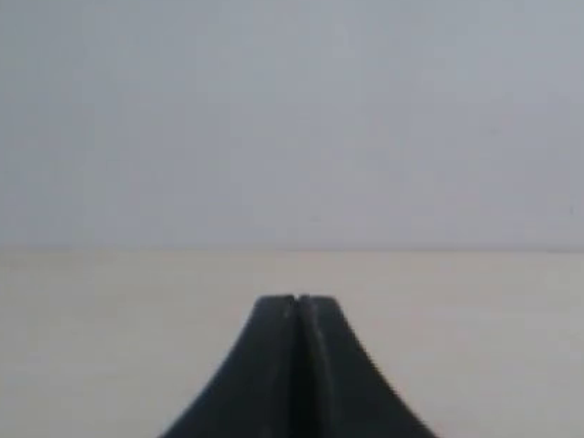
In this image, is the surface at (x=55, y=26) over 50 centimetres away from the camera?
Yes.
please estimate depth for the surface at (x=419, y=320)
Depth: 59.0 centimetres.
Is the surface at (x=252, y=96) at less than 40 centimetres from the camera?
No.
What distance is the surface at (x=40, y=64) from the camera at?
Depth: 65.6 centimetres.
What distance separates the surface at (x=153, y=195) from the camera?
It's roughly 70.7 centimetres from the lens.
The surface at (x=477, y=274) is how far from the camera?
Roughly 66.1 centimetres.
